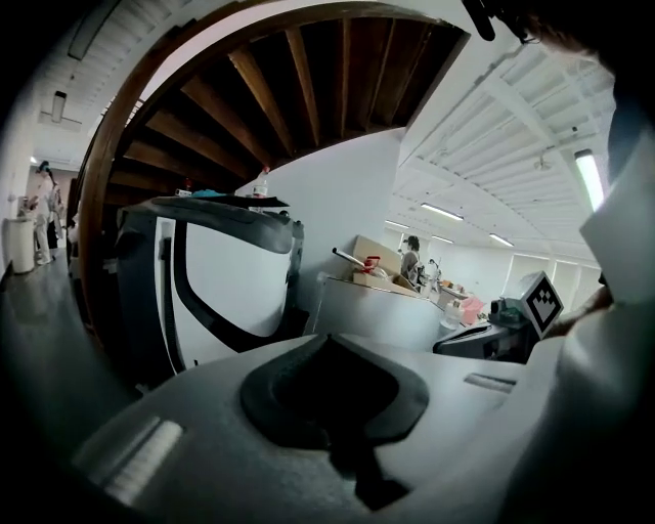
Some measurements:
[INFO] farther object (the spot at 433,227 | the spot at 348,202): spot at 433,227
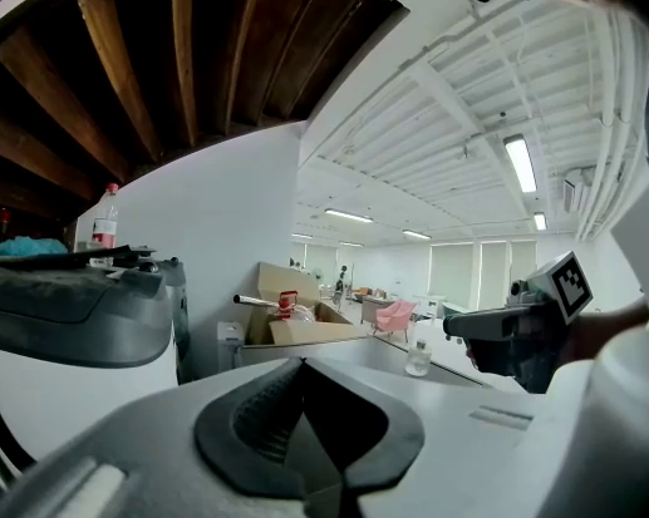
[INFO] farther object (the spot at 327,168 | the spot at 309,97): spot at 327,168
